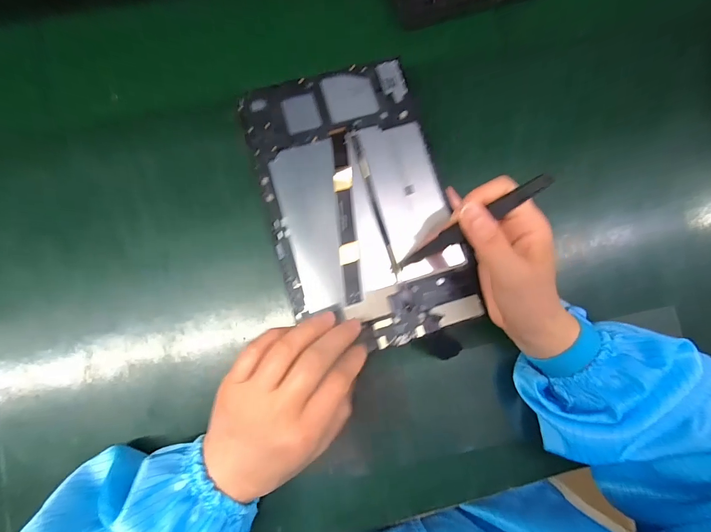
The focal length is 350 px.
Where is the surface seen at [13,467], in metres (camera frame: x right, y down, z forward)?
(-0.268, 0.158, 0.275)

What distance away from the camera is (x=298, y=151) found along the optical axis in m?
0.30

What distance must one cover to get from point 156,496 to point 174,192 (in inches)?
9.14

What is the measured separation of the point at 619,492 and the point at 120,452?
1.277ft

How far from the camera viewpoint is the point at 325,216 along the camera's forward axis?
294 millimetres

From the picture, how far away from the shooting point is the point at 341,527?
0.28 meters

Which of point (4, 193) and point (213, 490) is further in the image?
point (4, 193)

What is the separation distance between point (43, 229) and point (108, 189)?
0.06 m

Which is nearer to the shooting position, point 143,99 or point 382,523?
point 382,523

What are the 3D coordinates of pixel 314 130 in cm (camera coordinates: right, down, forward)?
(-3.6, -11.7, 30.4)

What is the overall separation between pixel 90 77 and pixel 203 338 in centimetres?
26.8

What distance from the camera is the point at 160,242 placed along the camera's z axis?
12.05 inches

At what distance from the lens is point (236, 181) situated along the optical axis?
1.025 feet

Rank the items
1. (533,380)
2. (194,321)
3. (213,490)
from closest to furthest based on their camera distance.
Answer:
(213,490), (533,380), (194,321)

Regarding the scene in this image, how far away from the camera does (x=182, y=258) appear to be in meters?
0.31

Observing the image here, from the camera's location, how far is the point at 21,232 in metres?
0.29

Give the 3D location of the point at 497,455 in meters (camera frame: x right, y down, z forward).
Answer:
(0.124, 0.165, 0.306)

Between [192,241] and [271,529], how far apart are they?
243 millimetres

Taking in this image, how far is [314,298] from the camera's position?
0.940ft

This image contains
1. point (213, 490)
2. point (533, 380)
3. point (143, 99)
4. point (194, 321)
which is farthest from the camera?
point (143, 99)

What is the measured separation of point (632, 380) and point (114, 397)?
1.281ft

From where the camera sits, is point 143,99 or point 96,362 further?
point 143,99

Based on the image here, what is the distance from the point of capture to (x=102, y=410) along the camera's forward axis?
28.6 cm
